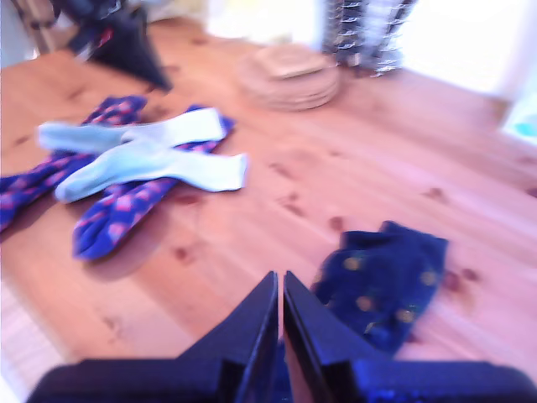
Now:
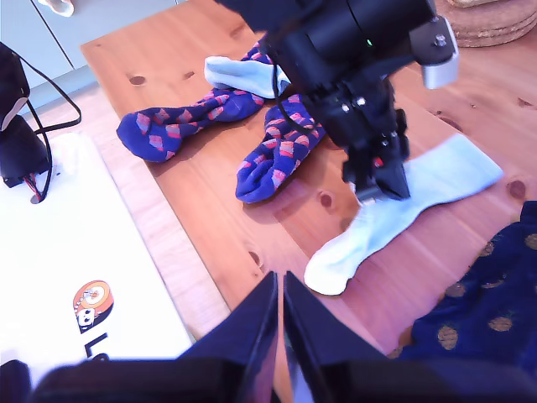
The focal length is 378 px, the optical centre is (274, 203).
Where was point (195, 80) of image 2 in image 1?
[28, 146]
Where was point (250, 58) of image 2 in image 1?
[91, 122]
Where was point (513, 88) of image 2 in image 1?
[325, 142]
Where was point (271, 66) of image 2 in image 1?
[113, 129]
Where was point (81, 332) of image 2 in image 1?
out of view
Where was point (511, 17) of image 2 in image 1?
[319, 86]
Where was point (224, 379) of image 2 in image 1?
on the gripper
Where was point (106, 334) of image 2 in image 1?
out of view
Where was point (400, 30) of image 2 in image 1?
moved
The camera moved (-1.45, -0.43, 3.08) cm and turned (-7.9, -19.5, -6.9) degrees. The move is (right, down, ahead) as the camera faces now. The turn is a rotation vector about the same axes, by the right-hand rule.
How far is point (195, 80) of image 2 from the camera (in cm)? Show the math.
Match in image 1: (28, 146)
Lens distortion: small
Corrected for the turn = (28, 146) rotated by (7.9, 19.5, 6.9) degrees = (188, 84)
Parallax in x = 188 − 195 = -7 px, too small to triangulate
Estimated depth ≈ 58.4 cm
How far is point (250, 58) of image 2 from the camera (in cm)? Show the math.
Match in image 1: (91, 122)
Lens distortion: small
Corrected for the turn = (91, 122) rotated by (7.9, 19.5, 6.9) degrees = (241, 62)
Parallax in x = 241 − 250 = -9 px, too small to triangulate
Estimated depth ≈ 56.4 cm
